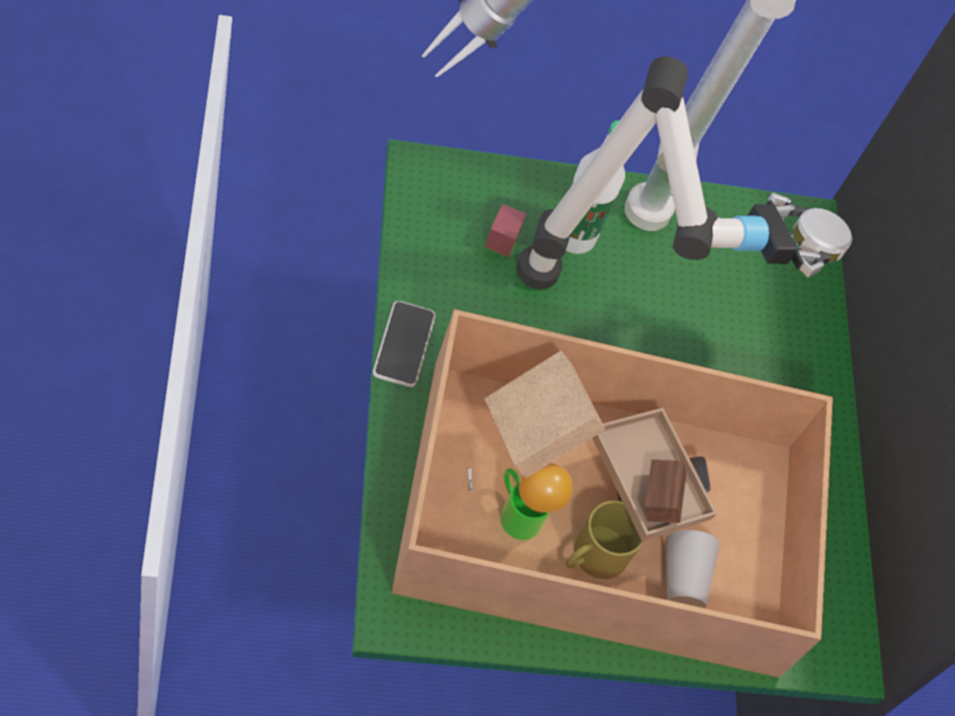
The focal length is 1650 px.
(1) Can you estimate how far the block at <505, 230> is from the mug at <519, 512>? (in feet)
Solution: About 1.7 ft.
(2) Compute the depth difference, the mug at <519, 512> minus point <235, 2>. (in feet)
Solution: About -4.4 ft.
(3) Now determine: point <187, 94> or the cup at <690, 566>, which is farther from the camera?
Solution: Point <187, 94>.
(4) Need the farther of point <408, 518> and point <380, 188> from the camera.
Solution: Point <380, 188>.
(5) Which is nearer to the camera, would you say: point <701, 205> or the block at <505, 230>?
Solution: Point <701, 205>.
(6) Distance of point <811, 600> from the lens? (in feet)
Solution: About 7.8 ft.
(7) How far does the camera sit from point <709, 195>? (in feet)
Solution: About 9.5 ft.
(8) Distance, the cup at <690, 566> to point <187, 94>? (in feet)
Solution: About 5.8 ft.
